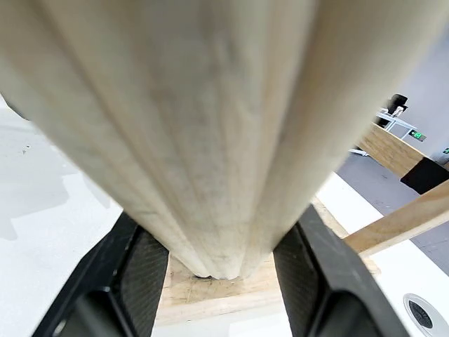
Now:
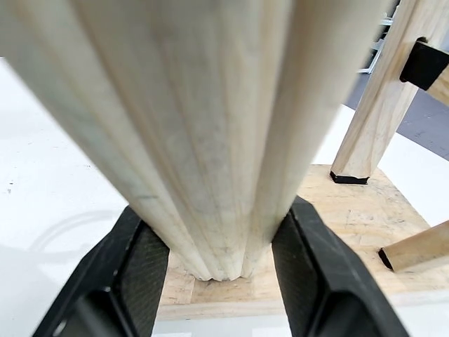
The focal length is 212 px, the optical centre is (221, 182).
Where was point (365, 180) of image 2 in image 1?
hidden
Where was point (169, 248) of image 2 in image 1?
on the gripper
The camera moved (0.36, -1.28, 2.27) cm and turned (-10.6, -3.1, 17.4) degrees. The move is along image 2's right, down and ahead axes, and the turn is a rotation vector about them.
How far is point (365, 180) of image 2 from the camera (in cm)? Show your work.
In image 1: hidden, so can't triangulate
Depth ≈ 20.8 cm
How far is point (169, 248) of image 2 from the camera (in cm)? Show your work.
In image 1: it moves with the camera, so can't triangulate
Depth ≈ 8.2 cm
